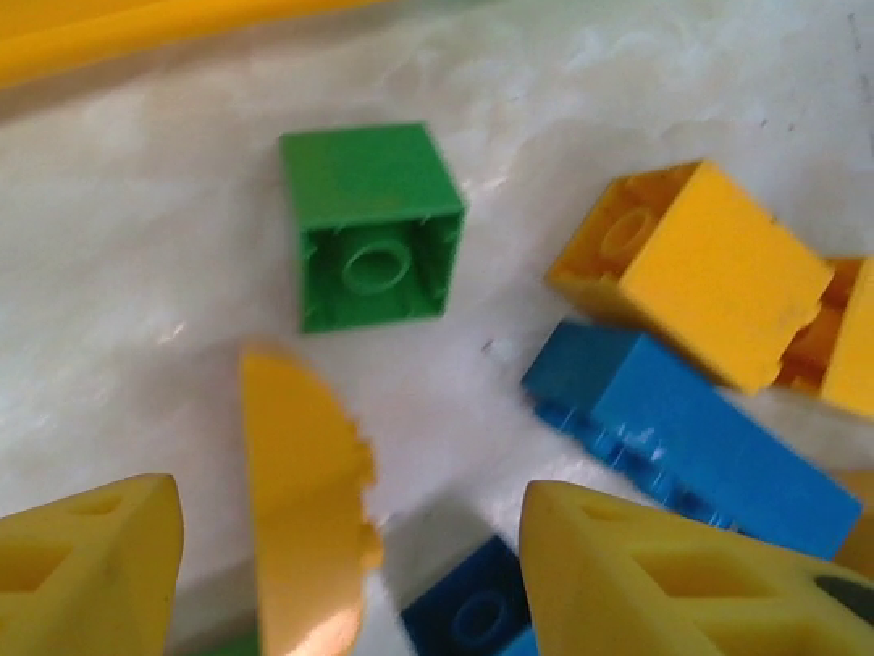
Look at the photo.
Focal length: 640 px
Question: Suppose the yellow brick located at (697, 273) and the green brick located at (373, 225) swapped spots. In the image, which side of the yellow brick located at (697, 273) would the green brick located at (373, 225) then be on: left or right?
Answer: Right

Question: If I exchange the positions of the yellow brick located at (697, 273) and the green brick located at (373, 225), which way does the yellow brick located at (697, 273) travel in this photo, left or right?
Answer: Left

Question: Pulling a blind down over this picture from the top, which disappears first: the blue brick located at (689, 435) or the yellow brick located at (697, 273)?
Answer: The yellow brick

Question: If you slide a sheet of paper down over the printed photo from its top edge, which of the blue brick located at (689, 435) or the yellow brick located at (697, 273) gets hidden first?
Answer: The yellow brick

